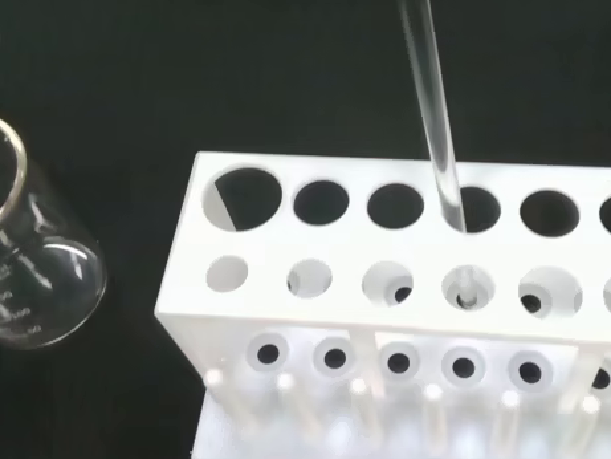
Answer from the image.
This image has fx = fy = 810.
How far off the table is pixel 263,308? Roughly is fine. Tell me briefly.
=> Its height is 3 inches.
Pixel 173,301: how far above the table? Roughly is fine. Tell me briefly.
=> It's 3 inches up.
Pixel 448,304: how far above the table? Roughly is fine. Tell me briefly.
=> Its height is 3 inches.
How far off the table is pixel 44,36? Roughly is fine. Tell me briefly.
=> It's 0 inches up.
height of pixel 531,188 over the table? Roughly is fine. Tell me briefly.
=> It's 3 inches up.
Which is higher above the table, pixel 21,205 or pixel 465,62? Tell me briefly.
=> It's pixel 21,205.
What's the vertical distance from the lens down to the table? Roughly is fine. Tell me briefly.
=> It's 14 inches up.
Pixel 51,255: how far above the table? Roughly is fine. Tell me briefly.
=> It's 2 inches up.
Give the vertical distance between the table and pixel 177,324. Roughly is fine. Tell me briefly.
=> It's 3 inches up.
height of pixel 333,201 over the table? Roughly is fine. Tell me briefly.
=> It's 3 inches up.
